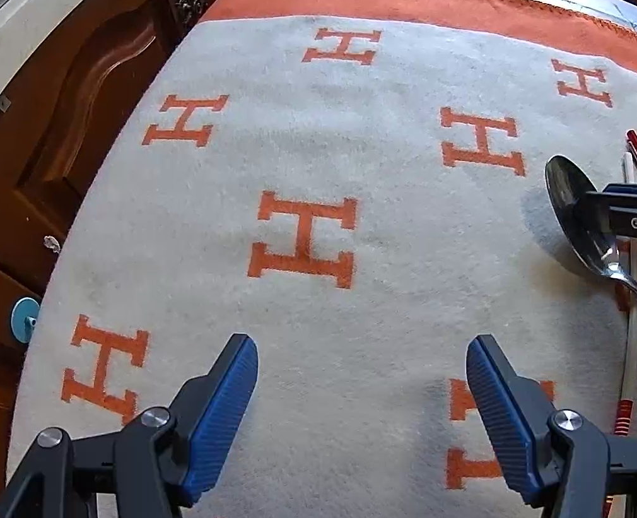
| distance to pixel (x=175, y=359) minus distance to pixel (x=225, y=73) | -0.08m |
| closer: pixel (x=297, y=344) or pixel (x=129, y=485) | pixel (x=129, y=485) |
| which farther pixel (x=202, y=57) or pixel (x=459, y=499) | pixel (x=202, y=57) |
